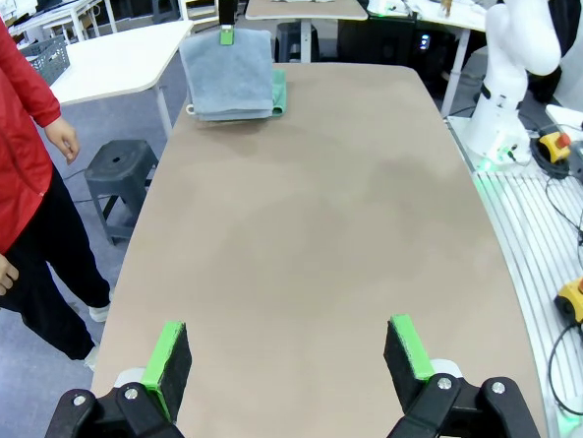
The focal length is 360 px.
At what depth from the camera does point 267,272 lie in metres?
0.49

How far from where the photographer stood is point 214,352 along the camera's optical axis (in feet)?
1.37

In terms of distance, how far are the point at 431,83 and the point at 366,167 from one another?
247.0 cm

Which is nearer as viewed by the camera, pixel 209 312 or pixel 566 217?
pixel 209 312

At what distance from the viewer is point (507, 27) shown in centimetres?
60.9

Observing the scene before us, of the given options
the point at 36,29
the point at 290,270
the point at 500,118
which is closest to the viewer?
the point at 290,270

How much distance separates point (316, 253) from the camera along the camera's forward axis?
1.688ft

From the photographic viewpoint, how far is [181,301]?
0.46m

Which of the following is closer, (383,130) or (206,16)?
(383,130)

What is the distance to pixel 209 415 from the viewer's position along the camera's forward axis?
36.5 centimetres

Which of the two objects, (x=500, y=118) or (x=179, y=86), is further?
(x=179, y=86)

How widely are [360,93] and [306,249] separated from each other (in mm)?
474

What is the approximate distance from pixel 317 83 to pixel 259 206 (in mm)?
427

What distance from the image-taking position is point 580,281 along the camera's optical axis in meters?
0.53

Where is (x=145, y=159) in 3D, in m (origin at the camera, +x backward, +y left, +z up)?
(-1.421, 0.617, 0.254)

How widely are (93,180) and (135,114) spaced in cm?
129.8

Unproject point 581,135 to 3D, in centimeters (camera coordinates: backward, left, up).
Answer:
(-89.1, -97.4, 28.9)

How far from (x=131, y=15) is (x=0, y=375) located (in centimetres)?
468.3

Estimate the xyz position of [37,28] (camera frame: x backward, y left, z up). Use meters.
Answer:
(-3.053, 3.027, 2.327)

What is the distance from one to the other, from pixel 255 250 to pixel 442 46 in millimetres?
2634

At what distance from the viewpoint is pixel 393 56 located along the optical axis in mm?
1822

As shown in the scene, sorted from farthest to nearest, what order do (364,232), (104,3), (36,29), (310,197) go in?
(104,3) → (36,29) → (310,197) → (364,232)

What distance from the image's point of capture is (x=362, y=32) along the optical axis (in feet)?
5.65
